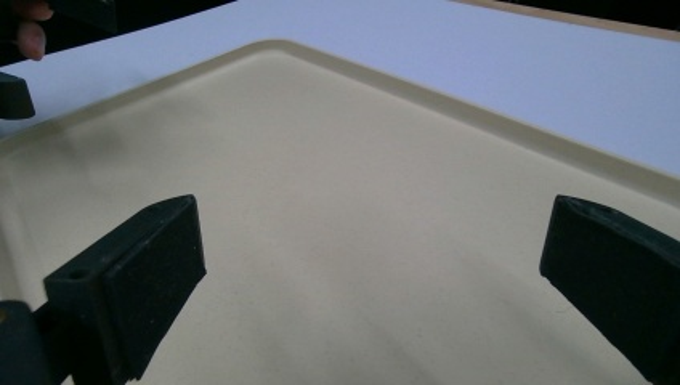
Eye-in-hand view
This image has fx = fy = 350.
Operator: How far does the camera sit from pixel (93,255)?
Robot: Around 0.062 m.
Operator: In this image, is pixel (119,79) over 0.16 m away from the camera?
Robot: Yes.
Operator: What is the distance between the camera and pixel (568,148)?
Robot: Around 0.199 m.
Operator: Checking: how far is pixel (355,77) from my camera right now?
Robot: Around 0.293 m.
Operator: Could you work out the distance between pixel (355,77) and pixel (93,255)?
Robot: Around 0.261 m.
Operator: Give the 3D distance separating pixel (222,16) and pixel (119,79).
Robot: Around 0.172 m.
